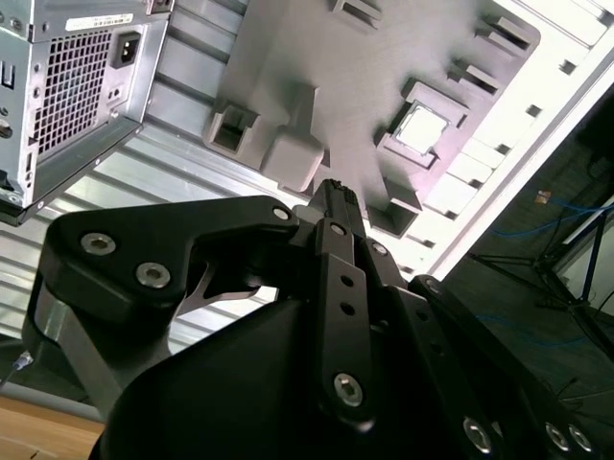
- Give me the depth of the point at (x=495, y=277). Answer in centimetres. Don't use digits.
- One hundred forty-seven centimetres.
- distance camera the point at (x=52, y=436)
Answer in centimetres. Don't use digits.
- Seventy-nine centimetres.
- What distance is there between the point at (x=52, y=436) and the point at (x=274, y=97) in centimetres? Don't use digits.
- Eighty-nine centimetres.
